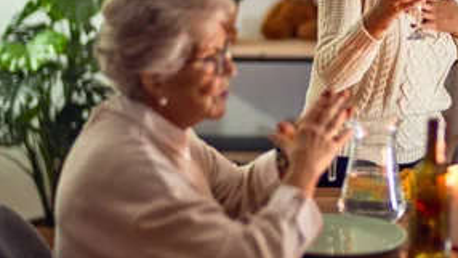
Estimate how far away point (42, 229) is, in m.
4.87
